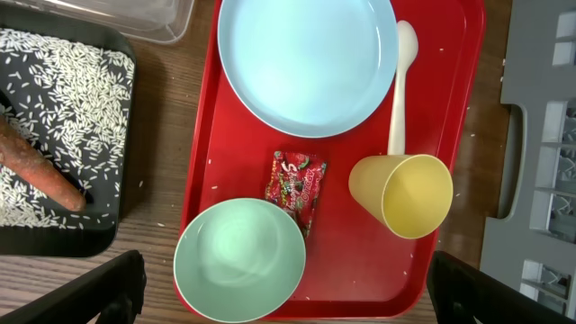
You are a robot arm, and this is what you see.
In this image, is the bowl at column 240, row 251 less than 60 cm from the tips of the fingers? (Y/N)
Y
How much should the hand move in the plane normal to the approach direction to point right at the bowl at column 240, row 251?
left by 5.0 cm and down by 14.7 cm
